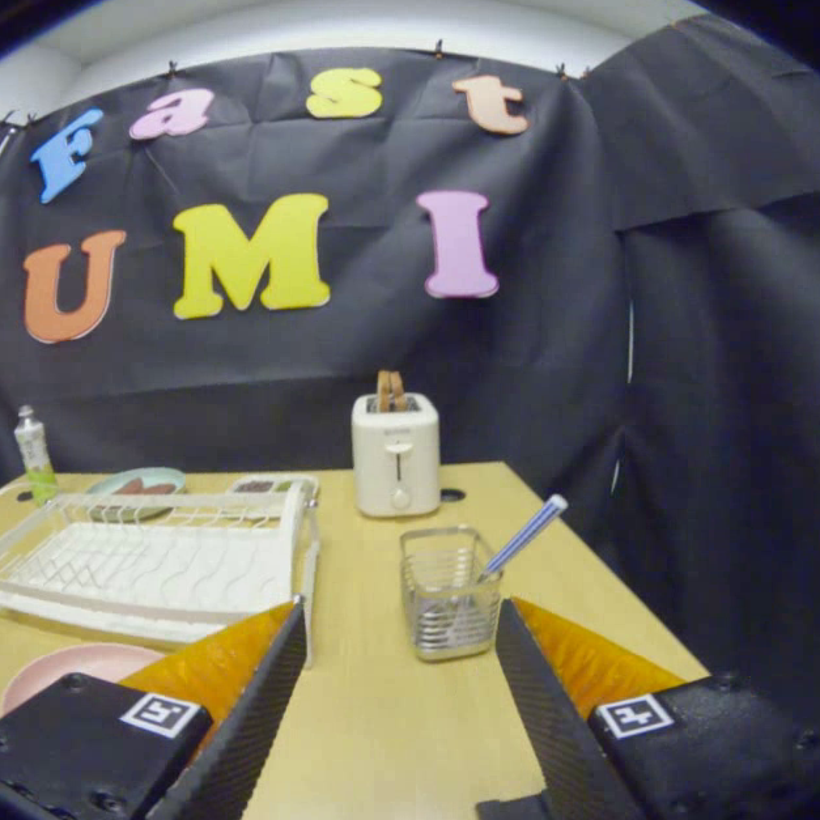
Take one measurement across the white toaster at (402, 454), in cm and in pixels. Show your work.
Actual size ≈ 11.7 cm
Endpoints: (353, 456), (438, 454)
Apparent size = sqrt((438 - 353)^2 + (456 - 454)^2) = 85 px
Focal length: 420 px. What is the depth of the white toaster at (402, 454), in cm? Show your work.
Distance = focal length * actual size / apparent size = 420 * 11.7 / 85 = 57.8 cm
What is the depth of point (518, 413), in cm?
95.1
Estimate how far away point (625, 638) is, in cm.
29.3
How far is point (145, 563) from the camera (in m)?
0.419
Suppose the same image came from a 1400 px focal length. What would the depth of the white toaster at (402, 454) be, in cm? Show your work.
Distance = focal length * actual size / apparent size = 1400 * 11.7 / 85 = 192.7 cm
